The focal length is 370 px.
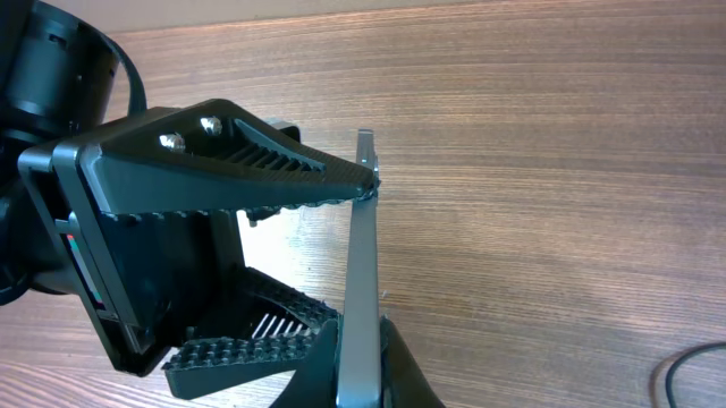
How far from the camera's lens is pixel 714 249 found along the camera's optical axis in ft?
1.074

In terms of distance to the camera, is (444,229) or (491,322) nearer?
(491,322)

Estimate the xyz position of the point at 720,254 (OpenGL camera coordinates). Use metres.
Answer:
(0.322, -0.046, -0.325)

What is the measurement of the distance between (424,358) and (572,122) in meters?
0.292

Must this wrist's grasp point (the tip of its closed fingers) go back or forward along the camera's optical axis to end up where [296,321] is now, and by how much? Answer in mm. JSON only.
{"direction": "forward", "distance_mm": 72}

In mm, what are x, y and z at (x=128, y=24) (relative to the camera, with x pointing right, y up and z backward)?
(-376, 291, -593)

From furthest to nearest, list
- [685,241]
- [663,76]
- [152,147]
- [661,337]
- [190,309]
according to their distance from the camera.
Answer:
[663,76], [685,241], [661,337], [190,309], [152,147]

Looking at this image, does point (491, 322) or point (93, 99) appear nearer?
point (93, 99)

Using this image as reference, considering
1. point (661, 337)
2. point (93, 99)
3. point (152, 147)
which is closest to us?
point (152, 147)

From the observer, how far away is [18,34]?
0.524 ft

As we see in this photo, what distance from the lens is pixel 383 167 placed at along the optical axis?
42.4cm

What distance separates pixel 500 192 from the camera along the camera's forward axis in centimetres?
38.6

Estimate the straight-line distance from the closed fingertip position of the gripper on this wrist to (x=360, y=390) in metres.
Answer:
0.028

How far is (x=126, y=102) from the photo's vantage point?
0.552 metres

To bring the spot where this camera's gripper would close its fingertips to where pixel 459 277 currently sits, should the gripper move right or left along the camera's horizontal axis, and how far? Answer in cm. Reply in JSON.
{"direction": "right", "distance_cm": 10.0}

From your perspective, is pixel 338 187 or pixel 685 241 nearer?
pixel 338 187

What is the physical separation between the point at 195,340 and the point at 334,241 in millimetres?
254

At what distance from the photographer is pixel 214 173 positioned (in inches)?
4.36

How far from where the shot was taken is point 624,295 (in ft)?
1.081

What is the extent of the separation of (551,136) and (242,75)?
40.9 centimetres

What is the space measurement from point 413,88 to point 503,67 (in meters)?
0.108

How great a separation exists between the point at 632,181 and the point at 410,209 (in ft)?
0.725

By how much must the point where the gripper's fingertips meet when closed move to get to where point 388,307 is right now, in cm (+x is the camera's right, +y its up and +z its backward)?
(2.9, -7.0, -27.4)

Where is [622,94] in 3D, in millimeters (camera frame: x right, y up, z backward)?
(284, 117, -394)

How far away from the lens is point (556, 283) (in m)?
0.345

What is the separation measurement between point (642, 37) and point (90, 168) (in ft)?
1.743

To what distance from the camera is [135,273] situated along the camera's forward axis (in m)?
0.128
